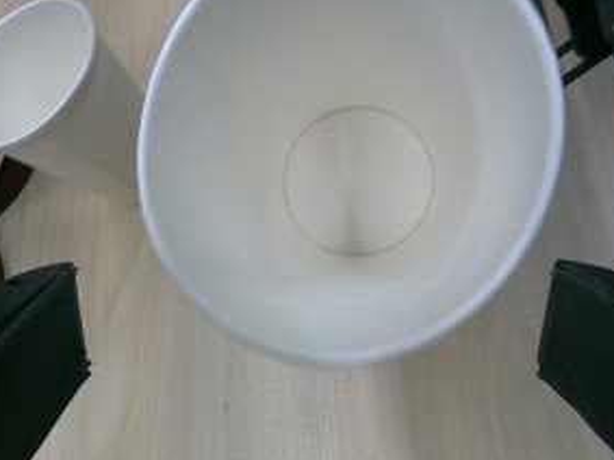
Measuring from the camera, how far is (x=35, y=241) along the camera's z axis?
277 millimetres

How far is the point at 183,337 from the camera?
9.07 inches

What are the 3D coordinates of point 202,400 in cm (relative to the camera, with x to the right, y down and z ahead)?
(-4.9, 8.0, 21.7)

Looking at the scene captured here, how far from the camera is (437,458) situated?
185 mm

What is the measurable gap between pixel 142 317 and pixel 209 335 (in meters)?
0.041

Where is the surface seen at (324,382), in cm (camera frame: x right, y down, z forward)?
(0.7, 6.7, 20.6)

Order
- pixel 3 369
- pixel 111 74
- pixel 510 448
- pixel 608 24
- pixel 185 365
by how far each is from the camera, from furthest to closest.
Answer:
pixel 185 365, pixel 111 74, pixel 510 448, pixel 608 24, pixel 3 369

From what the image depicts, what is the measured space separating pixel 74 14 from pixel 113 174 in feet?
0.240

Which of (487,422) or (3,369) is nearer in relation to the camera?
(3,369)

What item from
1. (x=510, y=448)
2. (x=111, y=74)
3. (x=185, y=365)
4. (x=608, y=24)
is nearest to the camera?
(x=608, y=24)

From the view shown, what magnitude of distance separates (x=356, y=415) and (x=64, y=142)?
169 millimetres

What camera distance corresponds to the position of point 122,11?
0.328 metres

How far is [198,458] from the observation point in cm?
20.8

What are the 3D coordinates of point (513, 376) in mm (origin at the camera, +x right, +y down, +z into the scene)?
(81, 58, 189)

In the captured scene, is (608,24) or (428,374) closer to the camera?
(608,24)

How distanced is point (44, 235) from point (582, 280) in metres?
0.286

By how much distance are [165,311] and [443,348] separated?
13.5cm

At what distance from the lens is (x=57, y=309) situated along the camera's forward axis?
7.6 cm

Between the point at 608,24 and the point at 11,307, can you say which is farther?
the point at 608,24

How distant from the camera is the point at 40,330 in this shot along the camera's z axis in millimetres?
71

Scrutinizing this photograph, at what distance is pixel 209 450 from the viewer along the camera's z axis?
0.208 metres

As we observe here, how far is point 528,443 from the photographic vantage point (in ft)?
0.590
